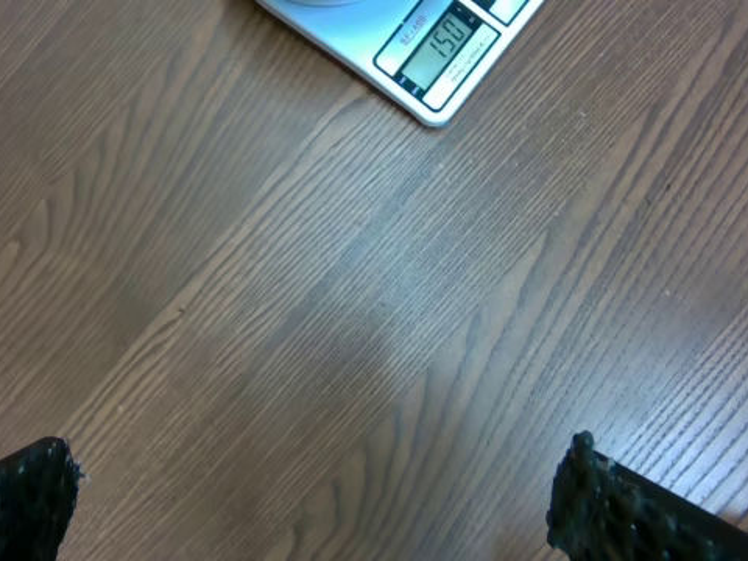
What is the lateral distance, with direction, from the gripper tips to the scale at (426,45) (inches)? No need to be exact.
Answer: right: 3 inches
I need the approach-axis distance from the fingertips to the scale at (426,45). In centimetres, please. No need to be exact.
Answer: about 29 centimetres
